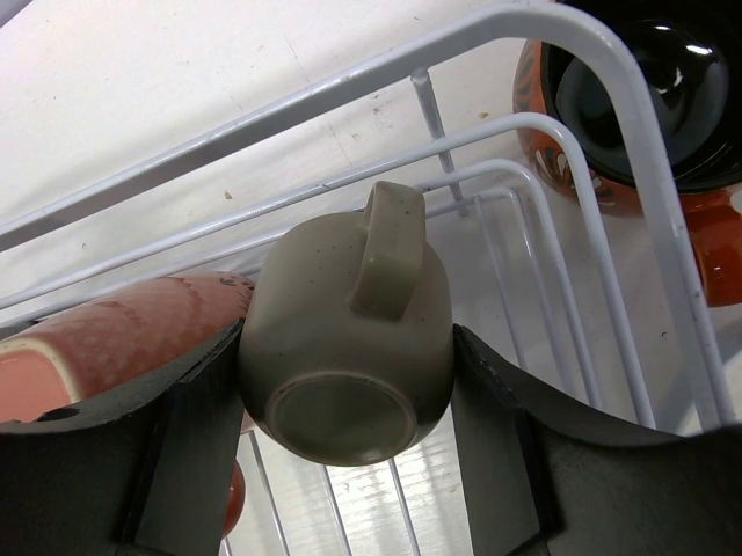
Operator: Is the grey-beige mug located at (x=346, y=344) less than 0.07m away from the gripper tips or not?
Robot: yes
